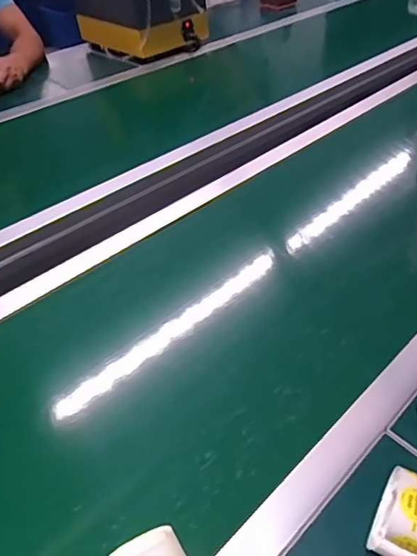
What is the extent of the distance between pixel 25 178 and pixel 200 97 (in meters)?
0.632

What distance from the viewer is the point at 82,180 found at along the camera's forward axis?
1659mm

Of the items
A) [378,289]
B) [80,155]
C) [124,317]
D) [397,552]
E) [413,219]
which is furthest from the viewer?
[80,155]

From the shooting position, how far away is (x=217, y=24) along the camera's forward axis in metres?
2.159

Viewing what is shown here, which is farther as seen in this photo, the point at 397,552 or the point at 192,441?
the point at 192,441

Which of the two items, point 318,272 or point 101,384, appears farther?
point 101,384

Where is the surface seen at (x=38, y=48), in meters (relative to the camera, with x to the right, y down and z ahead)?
(-0.499, -0.675, 1.442)

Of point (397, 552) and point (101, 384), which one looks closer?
point (397, 552)

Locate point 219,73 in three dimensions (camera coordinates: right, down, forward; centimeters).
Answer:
(4.4, -80.2, 189.1)

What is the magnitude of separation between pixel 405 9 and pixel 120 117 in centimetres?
132.2

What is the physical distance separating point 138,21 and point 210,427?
45.31 inches

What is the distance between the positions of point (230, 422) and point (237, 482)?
0.062 m

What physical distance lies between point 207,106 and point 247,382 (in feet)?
4.071

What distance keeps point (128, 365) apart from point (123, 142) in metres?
0.735

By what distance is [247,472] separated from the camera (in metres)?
0.477

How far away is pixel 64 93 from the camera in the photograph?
1422 mm

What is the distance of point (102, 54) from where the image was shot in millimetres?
1486

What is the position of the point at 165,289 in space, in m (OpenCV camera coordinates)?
(-0.130, 0.034, 1.488)

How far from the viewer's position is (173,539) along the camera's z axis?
0.291 meters

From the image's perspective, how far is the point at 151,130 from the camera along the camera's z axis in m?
1.565

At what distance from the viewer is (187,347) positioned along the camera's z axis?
0.604m

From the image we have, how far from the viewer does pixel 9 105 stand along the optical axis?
1.271m

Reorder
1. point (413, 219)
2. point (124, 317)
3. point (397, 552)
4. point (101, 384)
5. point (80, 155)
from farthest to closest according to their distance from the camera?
point (80, 155), point (124, 317), point (101, 384), point (413, 219), point (397, 552)
